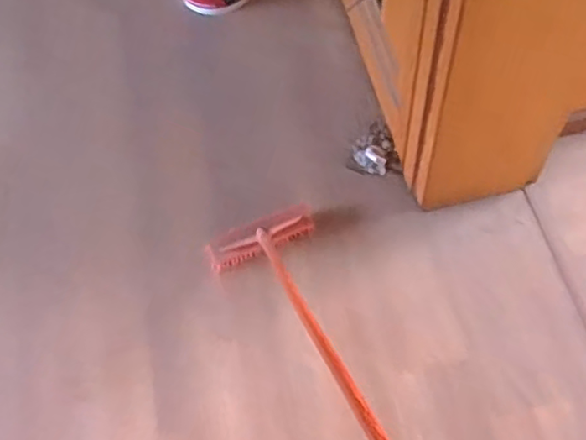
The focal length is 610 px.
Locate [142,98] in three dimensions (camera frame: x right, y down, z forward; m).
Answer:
(-0.416, -0.339, 1.713)

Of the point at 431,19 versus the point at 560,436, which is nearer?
the point at 431,19

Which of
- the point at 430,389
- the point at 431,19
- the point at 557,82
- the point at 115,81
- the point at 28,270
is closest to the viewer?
the point at 431,19

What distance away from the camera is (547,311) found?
132.4 centimetres

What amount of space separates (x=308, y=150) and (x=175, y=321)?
1.742 feet

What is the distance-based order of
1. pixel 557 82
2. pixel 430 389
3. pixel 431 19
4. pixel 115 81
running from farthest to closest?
pixel 115 81 > pixel 430 389 > pixel 557 82 > pixel 431 19

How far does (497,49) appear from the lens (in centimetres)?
102.3

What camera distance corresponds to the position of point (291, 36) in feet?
5.681

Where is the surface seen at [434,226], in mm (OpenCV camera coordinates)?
(341, 14, 1456)

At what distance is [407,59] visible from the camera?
1290 millimetres

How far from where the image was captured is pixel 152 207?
1.523m

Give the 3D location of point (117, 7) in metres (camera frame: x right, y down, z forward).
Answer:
(-0.535, -0.651, 1.875)

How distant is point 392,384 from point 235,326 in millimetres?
368

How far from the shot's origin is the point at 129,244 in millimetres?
1498

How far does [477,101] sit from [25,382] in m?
1.138

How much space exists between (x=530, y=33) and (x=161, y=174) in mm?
934

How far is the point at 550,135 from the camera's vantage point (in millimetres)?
1331

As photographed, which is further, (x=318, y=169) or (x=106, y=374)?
(x=318, y=169)

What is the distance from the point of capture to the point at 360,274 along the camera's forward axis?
1432 millimetres

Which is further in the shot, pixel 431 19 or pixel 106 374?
pixel 106 374

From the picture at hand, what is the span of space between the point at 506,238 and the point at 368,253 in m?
0.325

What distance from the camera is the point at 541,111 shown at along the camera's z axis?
49.21 inches

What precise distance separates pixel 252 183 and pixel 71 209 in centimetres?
46.0
